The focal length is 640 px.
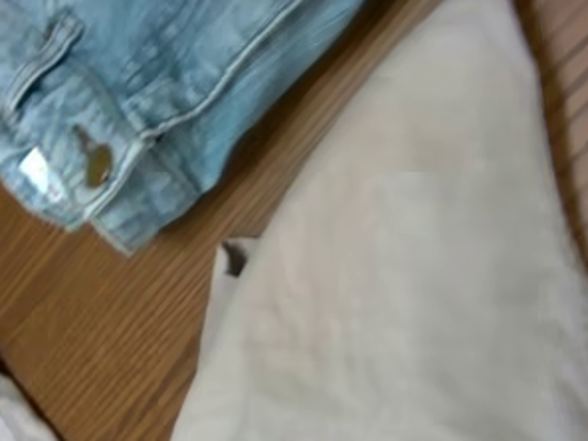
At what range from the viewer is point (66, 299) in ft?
1.147

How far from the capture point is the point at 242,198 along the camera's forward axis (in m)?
0.296

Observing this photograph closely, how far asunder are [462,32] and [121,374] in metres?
0.234

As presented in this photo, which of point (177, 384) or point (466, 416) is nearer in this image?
point (466, 416)

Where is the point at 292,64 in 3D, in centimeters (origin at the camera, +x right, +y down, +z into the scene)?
(-0.1, -5.8, 24.7)

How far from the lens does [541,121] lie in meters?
0.232

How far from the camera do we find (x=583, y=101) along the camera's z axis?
0.232 meters

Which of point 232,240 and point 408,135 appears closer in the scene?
point 408,135

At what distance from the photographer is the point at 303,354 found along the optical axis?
270mm

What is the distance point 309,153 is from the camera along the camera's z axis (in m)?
0.280

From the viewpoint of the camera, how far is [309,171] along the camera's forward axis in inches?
10.42

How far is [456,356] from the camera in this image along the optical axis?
0.243 metres

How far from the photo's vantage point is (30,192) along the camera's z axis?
0.286 metres

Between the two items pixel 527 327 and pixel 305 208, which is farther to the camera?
pixel 305 208

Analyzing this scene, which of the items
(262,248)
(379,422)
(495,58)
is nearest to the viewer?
(495,58)

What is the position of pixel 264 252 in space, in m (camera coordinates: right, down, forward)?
(-0.013, 0.014, 0.276)

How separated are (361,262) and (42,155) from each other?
0.459 feet

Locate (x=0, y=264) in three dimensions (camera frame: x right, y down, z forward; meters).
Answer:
(-0.172, 0.026, 0.372)

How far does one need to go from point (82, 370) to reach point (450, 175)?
8.95 inches

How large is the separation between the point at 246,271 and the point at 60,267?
129 millimetres

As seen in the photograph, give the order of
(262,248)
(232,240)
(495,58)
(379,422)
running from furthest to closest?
(232,240), (262,248), (379,422), (495,58)

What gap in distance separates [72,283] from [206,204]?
0.328ft

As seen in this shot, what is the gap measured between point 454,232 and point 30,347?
0.839ft
